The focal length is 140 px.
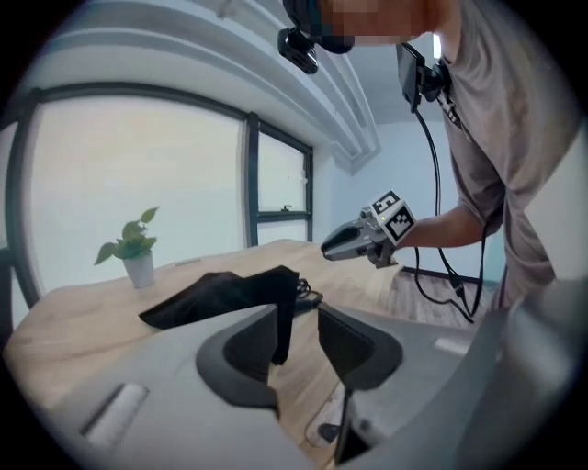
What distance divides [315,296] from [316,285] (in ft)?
0.228

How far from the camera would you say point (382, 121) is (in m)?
1.615

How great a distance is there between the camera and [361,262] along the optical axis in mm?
532

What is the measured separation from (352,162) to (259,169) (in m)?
1.649

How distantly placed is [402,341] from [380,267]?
29.9cm

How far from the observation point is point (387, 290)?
1.083 feet

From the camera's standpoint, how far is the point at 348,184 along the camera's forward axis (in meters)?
2.123

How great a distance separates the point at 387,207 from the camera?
0.222m

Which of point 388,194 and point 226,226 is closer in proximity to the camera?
point 388,194

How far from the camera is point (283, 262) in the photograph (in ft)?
1.922

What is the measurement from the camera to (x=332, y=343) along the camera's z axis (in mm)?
85

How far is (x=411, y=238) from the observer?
255 mm

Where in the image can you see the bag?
[220,292]

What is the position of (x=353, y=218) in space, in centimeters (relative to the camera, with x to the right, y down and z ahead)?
(93.8, -31.0, 214.0)

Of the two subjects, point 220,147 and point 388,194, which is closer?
point 388,194

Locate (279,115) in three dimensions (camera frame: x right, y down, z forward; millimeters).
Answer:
(-132, -1036, 948)

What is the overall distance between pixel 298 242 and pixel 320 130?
1.400 meters

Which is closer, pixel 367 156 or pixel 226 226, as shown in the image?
pixel 226 226
